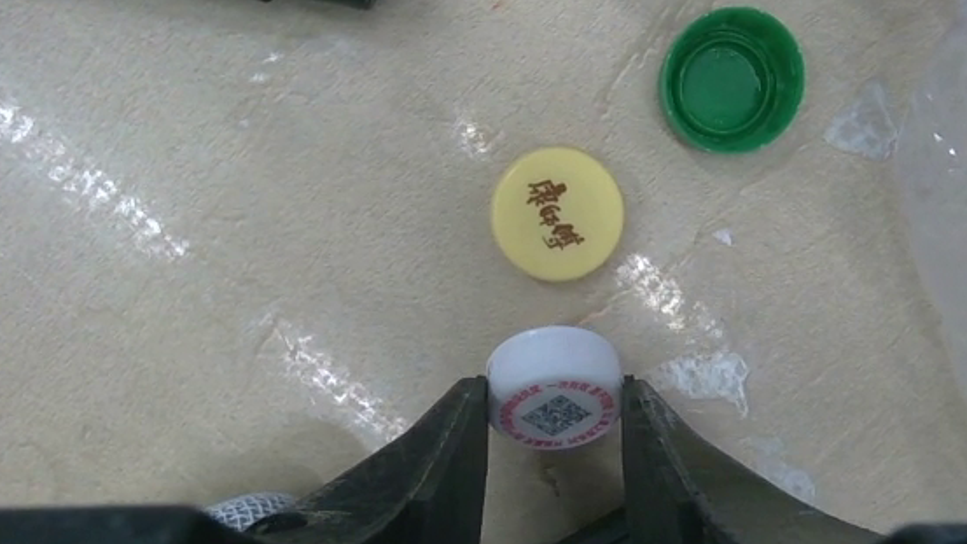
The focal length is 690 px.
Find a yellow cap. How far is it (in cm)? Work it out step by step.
Pixel: (556, 200)
Edges: (510, 167), (604, 261)
Size in the image = √((604 − 510)² + (261 − 167)²) = 133 px
Physical size ≈ 2.9 cm
Distance = focal length × physical size ÷ size in the image = 690 × 2.9 ÷ 133 = 15.0 cm
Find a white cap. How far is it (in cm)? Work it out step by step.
Pixel: (553, 375)
Edges: (490, 387), (621, 387)
Size in the image = 621 − 490 = 131 px
Physical size ≈ 2.7 cm
Distance = focal length × physical size ÷ size in the image = 690 × 2.7 ÷ 131 = 14.2 cm
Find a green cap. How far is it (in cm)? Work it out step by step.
Pixel: (731, 81)
Edges: (732, 7), (732, 151)
Size in the image = 151 − 7 = 144 px
Physical size ≈ 3.0 cm
Distance = focal length × physical size ÷ size in the image = 690 × 3.0 ÷ 144 = 14.4 cm
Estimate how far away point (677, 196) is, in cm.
16.1
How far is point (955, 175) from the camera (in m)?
0.164
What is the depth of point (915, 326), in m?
0.170
